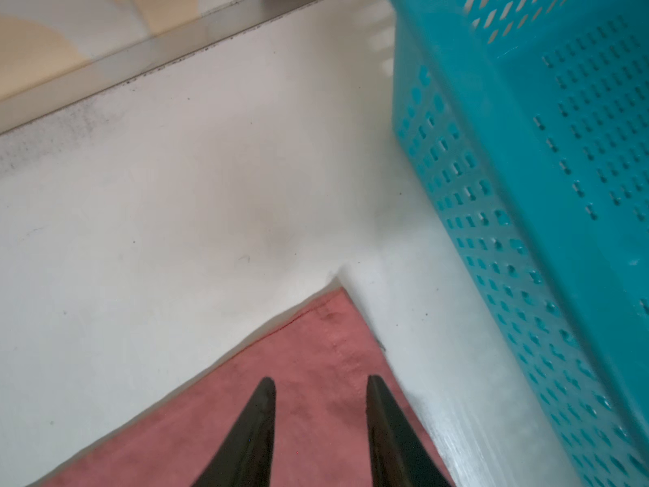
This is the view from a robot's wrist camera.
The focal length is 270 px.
1. Estimate how far from the lens point <511, 340> is. I need it in millimetres. Number only.
156
2. Camera distance of point <417, 84>? I need it in millimetres. Number only.
113
3. Which is the more faraway one, point <385, 411> or point <175, 410>?
point <175, 410>
4. how far point <511, 340> from point <614, 404>
I need it in millimetres. Number only.
81
5. Need the closer of point <1, 339> and point <574, 302> to the camera.
point <574, 302>
6. How far from the camera would you say point <614, 404> is? I need it in millimetres. Number only.
78
7. What's the straight distance from point <574, 302> over to point <175, 410>? I need it in millimetres. Number only.
181
8. In the actual world, point <385, 411> is how far from point <417, 84>? I need it in millimetres. Number only.
112
